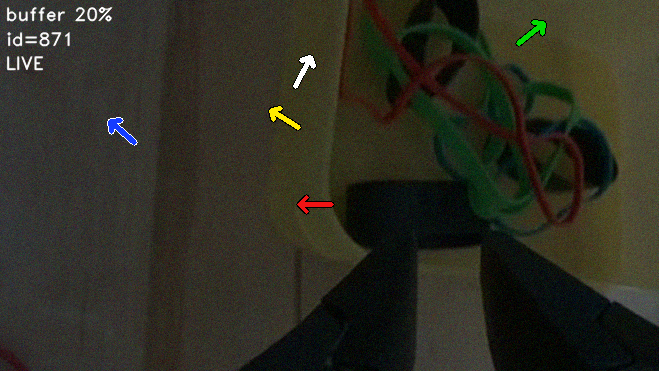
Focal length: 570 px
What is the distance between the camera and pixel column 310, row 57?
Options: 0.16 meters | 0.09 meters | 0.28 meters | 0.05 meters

0.16 meters

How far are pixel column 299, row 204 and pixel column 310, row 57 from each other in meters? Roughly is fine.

0.04 meters

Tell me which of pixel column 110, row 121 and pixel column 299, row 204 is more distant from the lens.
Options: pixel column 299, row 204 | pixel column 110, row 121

pixel column 110, row 121

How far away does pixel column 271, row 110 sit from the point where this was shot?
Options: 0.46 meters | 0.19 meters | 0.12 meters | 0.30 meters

0.19 meters

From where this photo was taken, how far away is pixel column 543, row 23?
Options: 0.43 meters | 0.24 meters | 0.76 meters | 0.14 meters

0.24 meters

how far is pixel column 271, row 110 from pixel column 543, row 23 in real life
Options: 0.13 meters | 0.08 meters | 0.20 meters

0.13 meters

